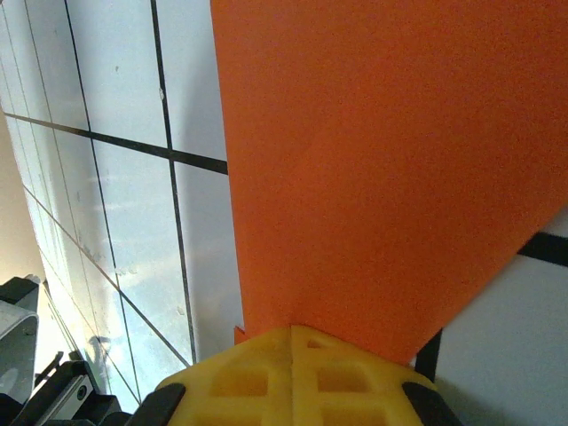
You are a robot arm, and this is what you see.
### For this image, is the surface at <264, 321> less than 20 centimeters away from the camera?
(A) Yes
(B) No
A

